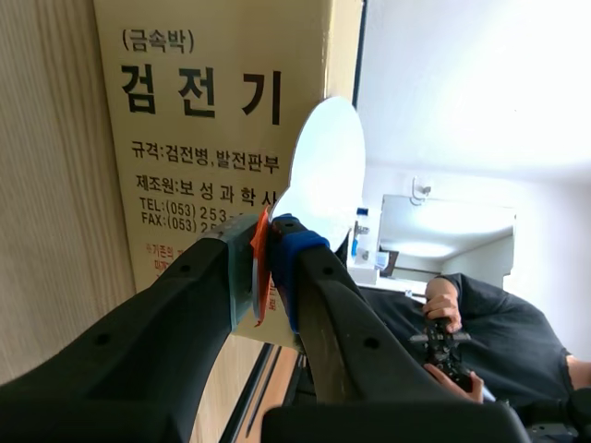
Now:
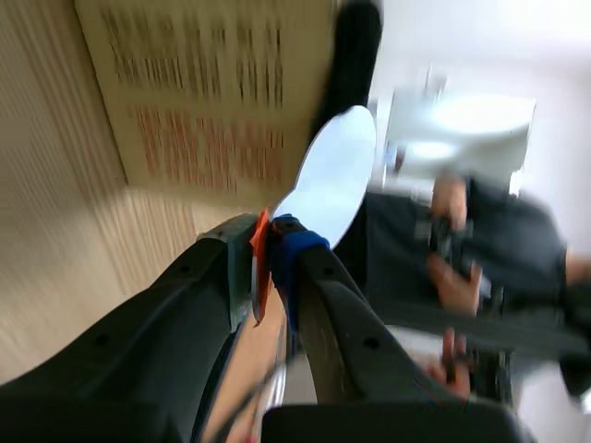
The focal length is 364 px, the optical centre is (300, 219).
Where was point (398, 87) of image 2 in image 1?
[386, 194]
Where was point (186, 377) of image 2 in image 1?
on the gripper
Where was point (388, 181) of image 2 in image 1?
[381, 283]
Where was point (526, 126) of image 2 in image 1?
[511, 229]
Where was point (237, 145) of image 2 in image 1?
hidden
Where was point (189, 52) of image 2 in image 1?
[205, 204]
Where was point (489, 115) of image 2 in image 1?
[474, 219]
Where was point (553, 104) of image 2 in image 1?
[532, 210]
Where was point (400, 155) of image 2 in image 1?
[392, 257]
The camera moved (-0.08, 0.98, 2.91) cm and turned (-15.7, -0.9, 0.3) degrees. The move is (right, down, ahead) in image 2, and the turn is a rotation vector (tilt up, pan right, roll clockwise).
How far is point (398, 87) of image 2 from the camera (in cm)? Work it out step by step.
In image 1: (386, 194)
Lens distortion: small
With the camera's turn undone = (386, 194) rotated by (15.7, 0.9, -0.3) degrees = (397, 88)
Shift in x = 397 - 398 = -1 px, too small to triangulate
Depth by eye: about 277.3 cm
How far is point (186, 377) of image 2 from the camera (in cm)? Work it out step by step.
In image 1: it moves with the camera, so can't triangulate
Depth by eye: about 7.7 cm
